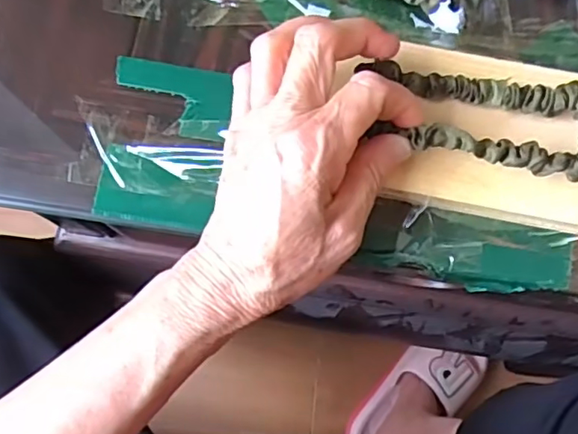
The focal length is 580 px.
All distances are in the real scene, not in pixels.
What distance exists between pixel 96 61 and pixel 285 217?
16.0 centimetres

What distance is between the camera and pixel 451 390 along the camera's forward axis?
0.79 meters

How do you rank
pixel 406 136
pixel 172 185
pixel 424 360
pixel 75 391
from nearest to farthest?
pixel 75 391
pixel 406 136
pixel 172 185
pixel 424 360

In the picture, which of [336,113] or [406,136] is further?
[406,136]

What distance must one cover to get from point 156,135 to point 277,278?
118 mm

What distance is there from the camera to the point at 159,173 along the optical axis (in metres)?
0.31

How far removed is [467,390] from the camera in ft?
2.63

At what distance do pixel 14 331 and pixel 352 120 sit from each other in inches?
11.83

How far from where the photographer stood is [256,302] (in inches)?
9.64

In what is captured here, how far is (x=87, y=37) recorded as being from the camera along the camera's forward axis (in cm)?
32.5

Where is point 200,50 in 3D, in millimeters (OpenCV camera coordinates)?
(-50, -94, 325)

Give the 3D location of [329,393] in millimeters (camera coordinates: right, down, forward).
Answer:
(62, 271, 879)

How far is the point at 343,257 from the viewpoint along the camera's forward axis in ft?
0.83

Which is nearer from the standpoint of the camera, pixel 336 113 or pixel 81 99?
pixel 336 113

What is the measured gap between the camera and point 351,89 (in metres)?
0.24

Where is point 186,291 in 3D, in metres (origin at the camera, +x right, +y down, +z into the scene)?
(-0.044, 0.032, 0.246)

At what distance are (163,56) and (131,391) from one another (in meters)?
0.18

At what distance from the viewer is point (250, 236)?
24.5 centimetres

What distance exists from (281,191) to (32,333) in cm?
27.6

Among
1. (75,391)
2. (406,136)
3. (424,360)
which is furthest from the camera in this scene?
(424,360)

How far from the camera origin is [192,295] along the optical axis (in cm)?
24.5

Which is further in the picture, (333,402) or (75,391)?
(333,402)

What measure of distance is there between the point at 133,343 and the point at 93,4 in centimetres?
20.2
